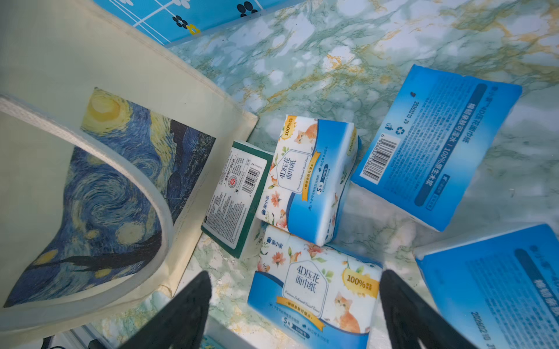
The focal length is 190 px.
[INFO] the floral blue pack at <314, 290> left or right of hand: right
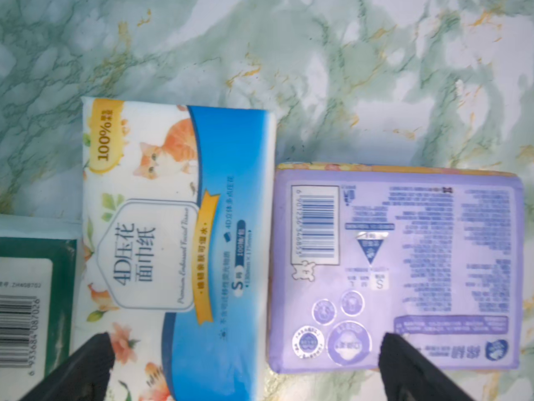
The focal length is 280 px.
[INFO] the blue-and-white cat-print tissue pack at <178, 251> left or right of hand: left
